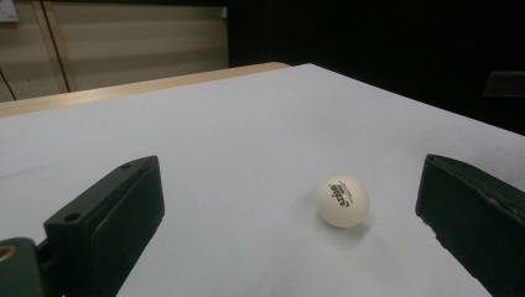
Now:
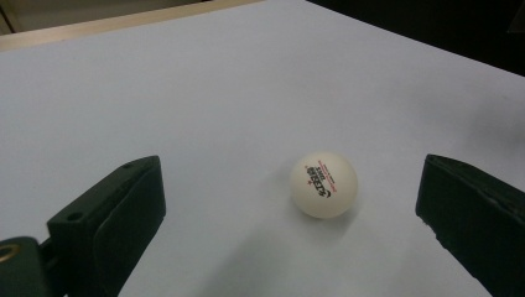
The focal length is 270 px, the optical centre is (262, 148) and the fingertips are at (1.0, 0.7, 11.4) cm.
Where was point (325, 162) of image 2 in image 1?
[344, 182]
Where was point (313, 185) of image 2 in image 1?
[336, 198]
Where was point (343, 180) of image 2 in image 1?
[358, 195]
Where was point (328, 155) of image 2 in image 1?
[346, 177]
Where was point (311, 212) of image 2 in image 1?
[333, 222]
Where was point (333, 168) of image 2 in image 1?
[350, 187]
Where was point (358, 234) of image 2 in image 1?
[372, 243]
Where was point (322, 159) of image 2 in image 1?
[342, 179]
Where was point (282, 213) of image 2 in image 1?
[309, 225]
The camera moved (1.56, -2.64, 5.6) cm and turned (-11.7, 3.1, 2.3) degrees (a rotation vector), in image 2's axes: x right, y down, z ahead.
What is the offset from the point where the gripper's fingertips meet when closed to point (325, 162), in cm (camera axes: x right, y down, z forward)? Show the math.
In image 1: (344, 182)
Lens distortion: small
With the camera's turn undone = (344, 182) rotated by (11.7, -3.1, -2.3) degrees = (328, 124)
Shift in y = 124 − 162 = -38 px
Pixels from centre = 124 − 148 = -24 px
Depth = (focal length × move down − pixels from centre × move ahead) / shift = (270 × (-2.64) − (-24) × 5.6) / (-38) = (-712.8 − (-134.4)) / (-38) = -578.4 / (-38) = 15.2 cm
Right of the camera = (x − centre x) × depth / focal length = (325 − 262) × 15.2 / 270 = 3.5 cm
Down from the camera = (y − centre y) × depth / focal length = (162 − 148) × 15.2 / 270 = 0.8 cm
From the fingertips = (right, down, depth) − fingertips = (3.5, 0.8, 15.2) − (1.0, 0.7, 11.4) = (2.5, 0.1, 3.8) cm
Between the fingers? no
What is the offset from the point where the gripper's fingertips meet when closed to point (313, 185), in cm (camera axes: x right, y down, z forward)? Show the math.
In image 1: (336, 198)
Lens distortion: small
With the camera's turn undone = (336, 198) rotated by (11.7, -3.1, -2.3) degrees = (320, 139)
Shift in y = 139 − 185 = -46 px
Pixels from centre = 139 − 148 = -9 px
Depth = (focal length × move down − pixels from centre × move ahead) / shift = (270 × (-2.64) − (-9) × 5.6) / (-46) = (-712.8 − (-50.4)) / (-46) = -662.4 / (-46) = 14.4 cm
Right of the camera = (x − centre x) × depth / focal length = (313 − 262) × 14.4 / 270 = 2.7 cm
Down from the camera = (y − centre y) × depth / focal length = (185 − 148) × 14.4 / 270 = 2.0 cm
From the fingertips = (right, down, depth) − fingertips = (2.7, 2.0, 14.4) − (1.0, 0.7, 11.4) = (1.7, 1.3, 3.0) cm
Between the fingers? no
